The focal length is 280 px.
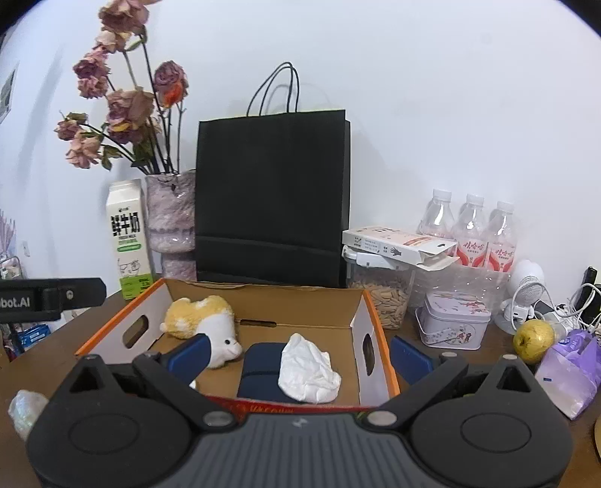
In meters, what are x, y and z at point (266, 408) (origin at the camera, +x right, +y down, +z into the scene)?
(-0.027, 0.109, 0.201)

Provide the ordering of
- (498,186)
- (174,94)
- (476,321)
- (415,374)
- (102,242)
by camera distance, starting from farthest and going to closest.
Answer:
(102,242)
(498,186)
(476,321)
(174,94)
(415,374)

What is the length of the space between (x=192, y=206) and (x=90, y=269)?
61.9 cm

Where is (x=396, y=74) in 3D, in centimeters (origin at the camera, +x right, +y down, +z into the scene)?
(16.5, -33.8, 37.4)

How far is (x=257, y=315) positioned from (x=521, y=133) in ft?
1.872

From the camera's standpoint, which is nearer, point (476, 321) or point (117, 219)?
point (476, 321)

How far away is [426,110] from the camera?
0.383 metres

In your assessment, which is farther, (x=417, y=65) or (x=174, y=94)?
(x=417, y=65)

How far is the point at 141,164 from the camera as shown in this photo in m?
0.429

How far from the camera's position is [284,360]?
0.289 m

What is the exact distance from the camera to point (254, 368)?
0.982 ft

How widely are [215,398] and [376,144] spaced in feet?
1.441

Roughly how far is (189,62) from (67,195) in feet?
2.131

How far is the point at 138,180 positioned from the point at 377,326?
491 millimetres

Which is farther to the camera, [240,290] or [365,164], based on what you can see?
[365,164]

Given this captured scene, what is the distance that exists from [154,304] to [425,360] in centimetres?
39.2

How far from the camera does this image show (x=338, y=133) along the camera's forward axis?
330 millimetres

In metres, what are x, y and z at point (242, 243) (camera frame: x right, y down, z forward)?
(-0.093, -0.043, 0.435)

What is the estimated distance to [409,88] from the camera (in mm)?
376

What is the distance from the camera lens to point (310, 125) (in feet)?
1.126

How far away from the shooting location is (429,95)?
14.62 inches

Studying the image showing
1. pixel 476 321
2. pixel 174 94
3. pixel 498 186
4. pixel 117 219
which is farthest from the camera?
pixel 117 219

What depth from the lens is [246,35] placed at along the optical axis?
404 millimetres
